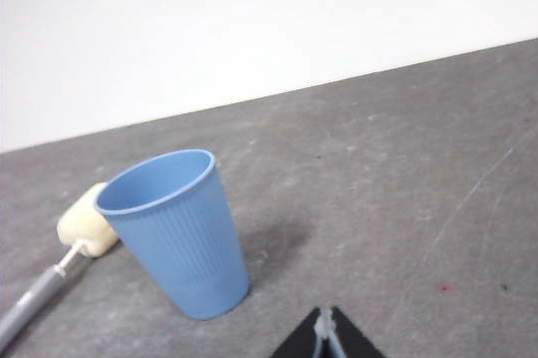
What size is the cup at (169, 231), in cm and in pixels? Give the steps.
True size: about 12.2 cm
Edges: (148, 160), (195, 318)
Apparent size = sqrt((195 - 148)^2 + (318 - 160)^2) = 165 px
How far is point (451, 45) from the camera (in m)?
0.693
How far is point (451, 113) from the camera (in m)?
0.525
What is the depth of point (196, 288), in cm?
31.5
